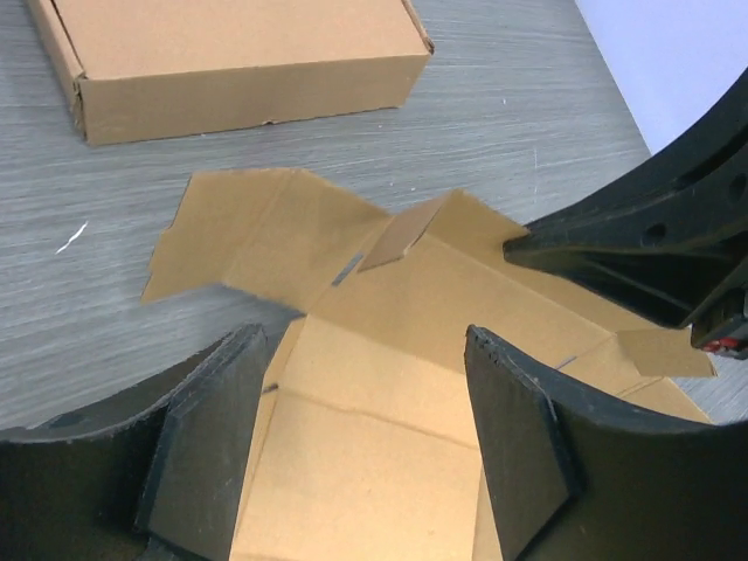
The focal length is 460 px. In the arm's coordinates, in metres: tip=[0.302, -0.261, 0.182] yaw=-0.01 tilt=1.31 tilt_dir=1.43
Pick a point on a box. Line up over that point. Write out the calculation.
Box: pixel (146, 69)
Spot straight below the gripper: (251, 406)
Offset right in the image ≈ -0.092 m
Offset up in the image ≈ 0.169 m
Image right, in the arm's axes = (cos(yaw), sin(yaw)) = (cos(-0.01), sin(-0.01)) = (1.000, -0.010)
Image up, in the arm's axes = (-sin(yaw), cos(yaw)) = (0.010, 1.000)
Move = offset right × image right + offset up × image up = -0.092 × (1.000, -0.010) + 0.169 × (0.010, 1.000) = (-0.090, 0.170) m
Target = tip + move = (0.302, -0.261) + (-0.090, 0.170) = (0.212, -0.091) m
Length of the move = √((-0.090)² + 0.170²) = 0.192 m
Lined up before moving (within 0.02 m)? 0.192 ≥ 0.02, so no
